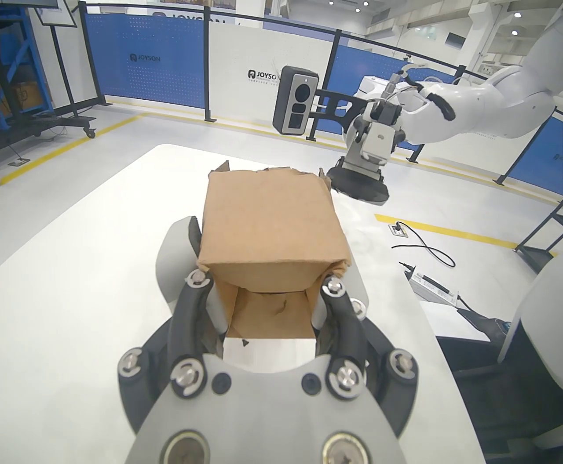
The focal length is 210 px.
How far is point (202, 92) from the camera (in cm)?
261.2
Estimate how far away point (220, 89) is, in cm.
258.3
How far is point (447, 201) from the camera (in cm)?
210.8
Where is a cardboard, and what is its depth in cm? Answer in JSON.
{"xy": [272, 237], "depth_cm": 10.6}
